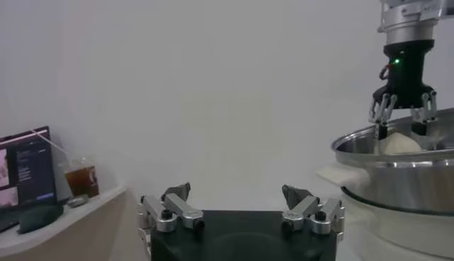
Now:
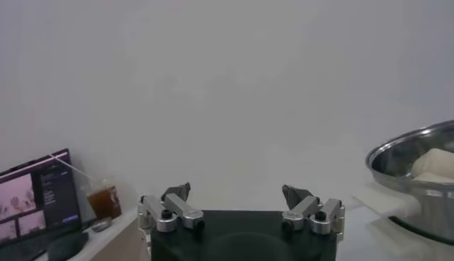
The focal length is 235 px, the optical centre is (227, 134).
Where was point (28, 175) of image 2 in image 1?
[4, 151]
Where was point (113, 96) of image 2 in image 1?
[99, 77]
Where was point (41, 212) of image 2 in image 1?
[14, 189]
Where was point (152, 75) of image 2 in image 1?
[140, 59]
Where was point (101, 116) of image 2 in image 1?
[85, 96]
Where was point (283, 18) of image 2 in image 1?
[269, 15]
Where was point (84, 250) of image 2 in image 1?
[56, 223]
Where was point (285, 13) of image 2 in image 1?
[272, 11]
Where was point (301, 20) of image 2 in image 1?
[286, 19]
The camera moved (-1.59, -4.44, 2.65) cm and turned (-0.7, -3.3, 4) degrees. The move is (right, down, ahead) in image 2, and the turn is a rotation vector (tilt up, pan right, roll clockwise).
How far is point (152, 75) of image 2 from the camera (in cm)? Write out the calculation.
Match in image 1: (140, 59)
Lens distortion: small
With the camera's turn undone = (140, 59) rotated by (0.7, 3.3, -4) degrees = (150, 63)
Parallax in y = 63 - 75 = -12 px
Pixels from centre = 63 - 134 = -71 px
Depth = (focal length * move down - pixels from centre * move ahead) / parallax = (235 * (-4.44) - (-71) * 2.65) / (-12) = (-1043.4 - (-188.15)) / (-12) = -855.25 / (-12) = 71.3 cm
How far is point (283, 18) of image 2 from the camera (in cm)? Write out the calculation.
Match in image 1: (269, 15)
Lens distortion: small
With the camera's turn undone = (269, 15) rotated by (0.7, 3.3, -4) degrees = (275, 7)
Parallax in y = 7 - 18 = -11 px
Pixels from centre = 7 - 134 = -127 px
Depth = (focal length * move down - pixels from centre * move ahead) / parallax = (235 * (-4.44) - (-127) * 2.65) / (-11) = (-1043.4 - (-336.55)) / (-11) = -706.85 / (-11) = 64.3 cm
